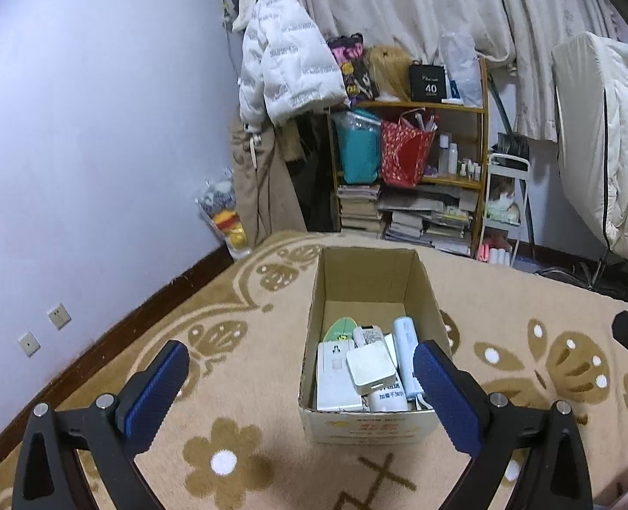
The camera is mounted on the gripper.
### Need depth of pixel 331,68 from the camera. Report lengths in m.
About 0.786 metres.

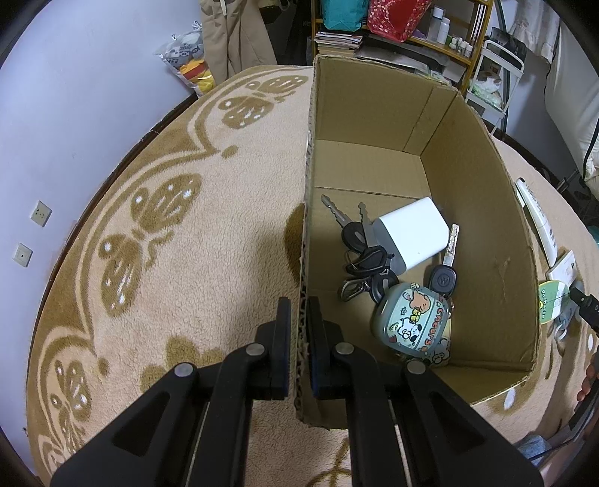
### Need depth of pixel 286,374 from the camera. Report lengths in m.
About 0.069 metres.

